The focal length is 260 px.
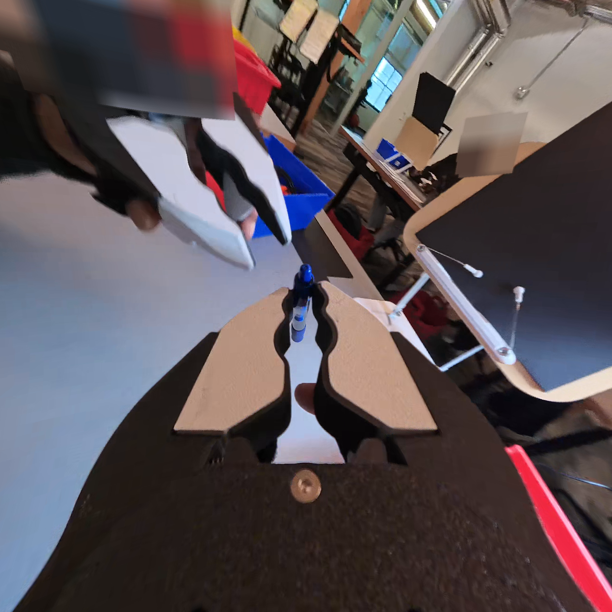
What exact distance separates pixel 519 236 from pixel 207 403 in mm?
460

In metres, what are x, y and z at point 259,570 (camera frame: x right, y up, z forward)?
(-0.007, -0.041, 0.040)

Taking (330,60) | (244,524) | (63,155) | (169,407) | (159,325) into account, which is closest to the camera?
(244,524)

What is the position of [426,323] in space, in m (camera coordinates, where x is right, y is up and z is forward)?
(0.942, -0.136, 2.011)

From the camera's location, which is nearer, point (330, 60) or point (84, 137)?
point (84, 137)

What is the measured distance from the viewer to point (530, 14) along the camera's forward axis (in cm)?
349.3

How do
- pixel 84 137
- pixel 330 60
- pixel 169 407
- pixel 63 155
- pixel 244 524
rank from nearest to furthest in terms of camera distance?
pixel 244 524
pixel 169 407
pixel 84 137
pixel 63 155
pixel 330 60

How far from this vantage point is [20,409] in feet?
0.615

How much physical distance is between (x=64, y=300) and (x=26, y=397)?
0.308 feet

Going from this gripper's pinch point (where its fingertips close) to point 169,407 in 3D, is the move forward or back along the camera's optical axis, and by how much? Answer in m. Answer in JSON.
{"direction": "back", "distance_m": 0.076}

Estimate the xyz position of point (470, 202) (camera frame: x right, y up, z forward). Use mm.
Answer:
(264, 166, 412)

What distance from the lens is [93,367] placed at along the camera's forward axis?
0.226 m

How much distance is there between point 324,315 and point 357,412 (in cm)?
4.4

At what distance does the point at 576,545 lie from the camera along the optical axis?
0.267 m

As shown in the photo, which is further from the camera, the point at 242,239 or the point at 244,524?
the point at 242,239

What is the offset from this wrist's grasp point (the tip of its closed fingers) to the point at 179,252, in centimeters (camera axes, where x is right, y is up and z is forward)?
(-17.7, 6.7, 21.7)

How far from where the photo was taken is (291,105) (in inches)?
113.83

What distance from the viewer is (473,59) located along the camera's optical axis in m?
3.927

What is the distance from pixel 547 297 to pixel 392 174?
6.056 feet

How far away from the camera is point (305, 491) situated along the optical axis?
0.172 feet

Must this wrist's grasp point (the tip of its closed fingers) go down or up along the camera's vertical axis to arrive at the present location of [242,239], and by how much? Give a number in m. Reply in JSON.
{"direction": "up", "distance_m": 0.028}

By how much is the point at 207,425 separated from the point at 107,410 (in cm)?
21.2

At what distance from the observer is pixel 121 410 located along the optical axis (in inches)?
8.58

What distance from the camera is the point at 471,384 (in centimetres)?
120.5

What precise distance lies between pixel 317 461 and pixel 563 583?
272mm

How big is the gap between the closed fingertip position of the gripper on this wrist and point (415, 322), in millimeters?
1691

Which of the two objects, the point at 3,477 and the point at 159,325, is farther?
the point at 159,325
